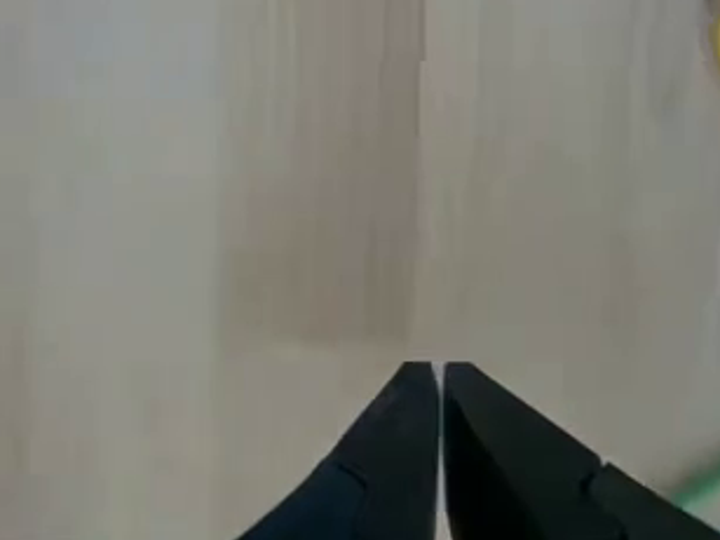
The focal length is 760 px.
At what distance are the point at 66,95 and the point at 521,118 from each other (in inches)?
4.18

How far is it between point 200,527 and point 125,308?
0.058 m

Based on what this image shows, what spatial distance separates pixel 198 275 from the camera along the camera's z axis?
0.181 meters

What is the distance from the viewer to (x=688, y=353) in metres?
0.180

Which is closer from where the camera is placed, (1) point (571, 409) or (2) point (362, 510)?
(2) point (362, 510)

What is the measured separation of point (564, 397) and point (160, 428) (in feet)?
0.322

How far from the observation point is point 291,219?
0.179m

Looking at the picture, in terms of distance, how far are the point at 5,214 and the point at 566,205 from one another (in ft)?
0.437

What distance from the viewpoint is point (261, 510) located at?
0.188m

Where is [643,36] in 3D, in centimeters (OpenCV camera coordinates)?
(6.4, -5.3, 17.2)

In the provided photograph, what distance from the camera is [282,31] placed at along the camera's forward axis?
174 millimetres

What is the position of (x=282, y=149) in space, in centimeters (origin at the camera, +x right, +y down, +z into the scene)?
(-1.8, -2.8, 17.7)

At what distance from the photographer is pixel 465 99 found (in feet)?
0.572

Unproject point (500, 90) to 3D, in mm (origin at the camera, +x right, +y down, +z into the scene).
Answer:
(32, -41, 174)

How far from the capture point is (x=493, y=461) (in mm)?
76

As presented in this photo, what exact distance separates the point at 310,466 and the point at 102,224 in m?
0.077

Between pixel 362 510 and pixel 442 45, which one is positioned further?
pixel 442 45

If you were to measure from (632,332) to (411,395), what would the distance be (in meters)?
0.105

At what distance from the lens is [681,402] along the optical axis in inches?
7.15

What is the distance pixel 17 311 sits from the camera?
0.183 meters

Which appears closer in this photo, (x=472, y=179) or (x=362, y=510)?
(x=362, y=510)
